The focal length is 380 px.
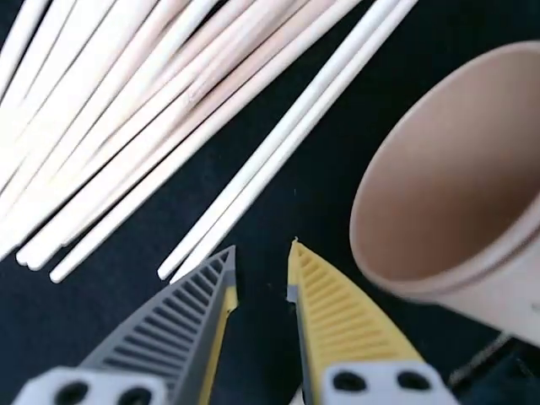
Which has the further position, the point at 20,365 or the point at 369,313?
the point at 20,365

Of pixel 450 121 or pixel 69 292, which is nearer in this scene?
pixel 450 121

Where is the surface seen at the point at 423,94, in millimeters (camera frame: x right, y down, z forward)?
(58, -37, 138)

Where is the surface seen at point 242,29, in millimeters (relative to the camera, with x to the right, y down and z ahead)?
(-6, -58, 134)

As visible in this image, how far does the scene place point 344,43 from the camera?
5.24 inches

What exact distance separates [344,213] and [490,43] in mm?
77

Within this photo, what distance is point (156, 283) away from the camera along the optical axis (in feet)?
0.53

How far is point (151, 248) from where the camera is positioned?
0.16 meters

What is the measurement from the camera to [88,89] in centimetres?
14.2

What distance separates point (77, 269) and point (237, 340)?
0.245 ft

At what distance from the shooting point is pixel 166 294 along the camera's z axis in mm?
104

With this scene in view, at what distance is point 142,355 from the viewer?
3.27 inches

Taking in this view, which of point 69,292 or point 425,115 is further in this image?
point 69,292

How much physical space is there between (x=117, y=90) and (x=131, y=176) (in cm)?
3.2

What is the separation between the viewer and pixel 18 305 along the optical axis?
169 mm

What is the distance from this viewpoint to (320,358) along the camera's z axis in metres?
0.08

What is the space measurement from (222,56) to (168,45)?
0.02m

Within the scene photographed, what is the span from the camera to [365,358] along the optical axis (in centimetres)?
8.2

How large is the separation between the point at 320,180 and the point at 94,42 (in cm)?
9.7

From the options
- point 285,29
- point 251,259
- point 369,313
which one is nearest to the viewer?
point 369,313

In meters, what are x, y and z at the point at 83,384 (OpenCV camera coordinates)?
(-0.033, 0.034, 0.071)

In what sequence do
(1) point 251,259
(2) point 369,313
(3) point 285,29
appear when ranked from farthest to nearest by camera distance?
(1) point 251,259, (3) point 285,29, (2) point 369,313

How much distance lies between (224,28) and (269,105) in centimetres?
3.1
